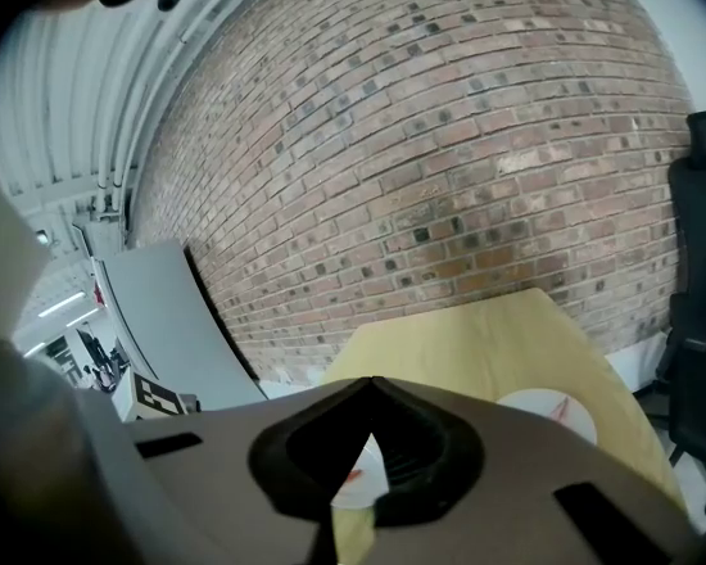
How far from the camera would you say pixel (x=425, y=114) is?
0.40m
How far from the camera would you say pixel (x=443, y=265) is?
0.53m
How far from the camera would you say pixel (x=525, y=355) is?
0.26m
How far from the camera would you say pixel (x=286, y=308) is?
0.88m
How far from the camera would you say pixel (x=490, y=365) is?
0.29m
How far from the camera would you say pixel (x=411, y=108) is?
0.40m
